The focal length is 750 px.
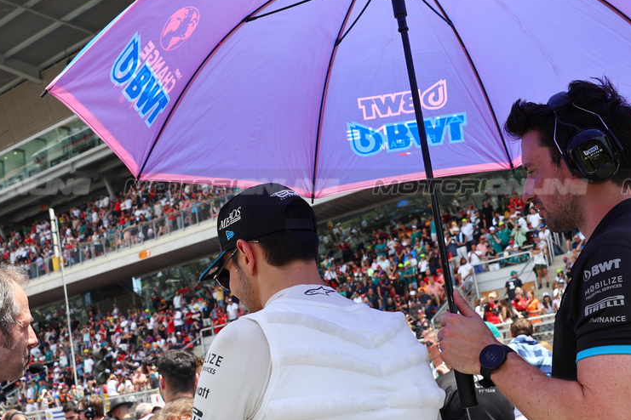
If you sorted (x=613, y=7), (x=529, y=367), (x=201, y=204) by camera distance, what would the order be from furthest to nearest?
(x=201, y=204) → (x=613, y=7) → (x=529, y=367)

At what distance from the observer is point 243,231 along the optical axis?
6.10 ft

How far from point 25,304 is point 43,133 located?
105 ft

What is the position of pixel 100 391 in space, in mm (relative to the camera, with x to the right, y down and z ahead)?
(-6003, 5095, 21638)

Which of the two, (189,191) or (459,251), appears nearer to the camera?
(459,251)

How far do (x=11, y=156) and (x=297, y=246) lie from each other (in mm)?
34625

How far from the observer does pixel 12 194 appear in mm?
33222

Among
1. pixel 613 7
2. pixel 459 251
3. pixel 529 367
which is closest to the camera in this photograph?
pixel 529 367

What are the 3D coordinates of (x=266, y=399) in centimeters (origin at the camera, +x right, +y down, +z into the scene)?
(-10, 40, 161)

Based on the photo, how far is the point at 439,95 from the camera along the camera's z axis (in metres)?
3.48

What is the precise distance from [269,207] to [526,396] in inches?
29.5

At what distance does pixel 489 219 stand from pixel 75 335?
19.0 meters

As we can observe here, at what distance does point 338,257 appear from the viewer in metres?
24.0

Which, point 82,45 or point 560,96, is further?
point 82,45

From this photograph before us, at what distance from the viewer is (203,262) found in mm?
27868

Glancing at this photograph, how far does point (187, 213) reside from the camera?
85.4ft

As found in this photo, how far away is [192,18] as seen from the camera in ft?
10.0

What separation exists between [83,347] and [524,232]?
1907cm

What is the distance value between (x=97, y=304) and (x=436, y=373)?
90.0 ft

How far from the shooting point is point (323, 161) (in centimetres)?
362

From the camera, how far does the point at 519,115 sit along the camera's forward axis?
2.04 metres

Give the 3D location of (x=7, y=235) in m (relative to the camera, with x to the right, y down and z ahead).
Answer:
(-14.58, 1.17, 36.56)

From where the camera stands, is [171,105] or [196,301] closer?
[171,105]
